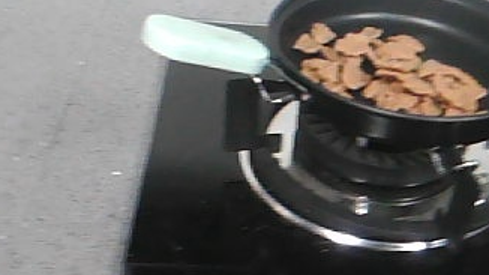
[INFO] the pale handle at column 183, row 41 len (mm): 62
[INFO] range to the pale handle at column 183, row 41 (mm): 342
